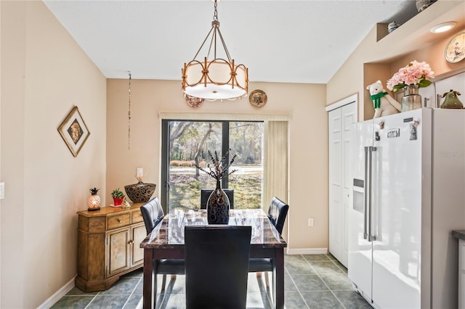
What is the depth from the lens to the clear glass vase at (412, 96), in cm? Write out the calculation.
Edge pixels: (411, 85), (411, 110)
Real size across the line of sight ~ 20.4 cm
Size in pixels = 110 - 85 = 25 px
Focal length ~ 260 px
Depth = focal length * real size / size in pixels = 260 * 20.4 / 25 = 212.2 cm
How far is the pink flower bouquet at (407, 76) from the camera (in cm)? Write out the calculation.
Edge pixels: (387, 81), (434, 73)
Real size across the line of sight ~ 38.4 cm
Size in pixels = sqrt((434 - 387)**2 + (81 - 73)**2) = 48 px
Depth = focal length * real size / size in pixels = 260 * 38.4 / 48 = 208.0 cm
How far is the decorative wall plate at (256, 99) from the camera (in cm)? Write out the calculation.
Edge pixels: (258, 89), (258, 108)
Real size across the line of sight ~ 26.8 cm
Size in pixels = 108 - 89 = 19 px
Depth = focal length * real size / size in pixels = 260 * 26.8 / 19 = 366.7 cm
